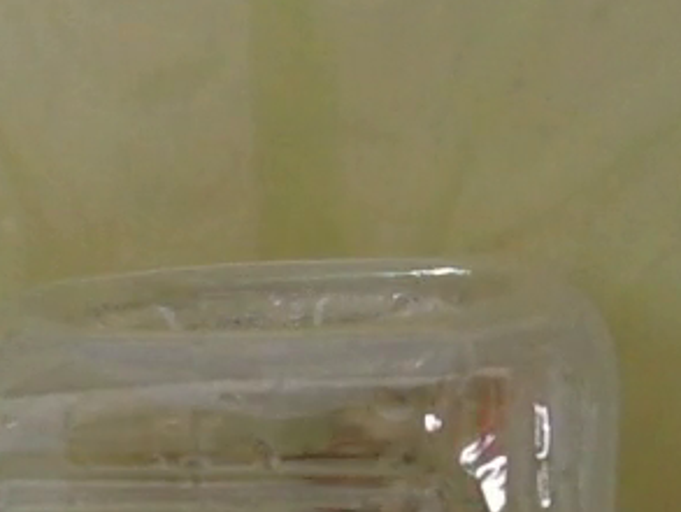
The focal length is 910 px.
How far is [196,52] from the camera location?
191 mm

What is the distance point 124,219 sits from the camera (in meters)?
0.218

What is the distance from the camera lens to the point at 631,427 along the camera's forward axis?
0.295m

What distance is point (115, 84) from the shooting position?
0.186 metres

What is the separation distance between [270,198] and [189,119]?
0.044 metres

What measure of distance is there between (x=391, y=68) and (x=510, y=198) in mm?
58

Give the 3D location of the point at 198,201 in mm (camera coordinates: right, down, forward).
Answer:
(-36, -14, 232)

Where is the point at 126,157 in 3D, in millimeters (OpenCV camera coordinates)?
(-48, -22, 203)

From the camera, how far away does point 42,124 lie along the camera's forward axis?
180mm

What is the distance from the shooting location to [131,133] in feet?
0.654

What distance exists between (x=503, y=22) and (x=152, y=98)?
0.244 feet

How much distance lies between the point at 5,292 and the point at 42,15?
0.067m

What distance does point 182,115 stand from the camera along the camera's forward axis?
0.204 m

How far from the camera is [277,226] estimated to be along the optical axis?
0.840 feet

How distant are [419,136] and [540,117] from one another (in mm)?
30

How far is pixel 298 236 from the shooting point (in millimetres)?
264

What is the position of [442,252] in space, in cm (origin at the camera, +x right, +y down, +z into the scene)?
(3.0, -0.1, 27.6)
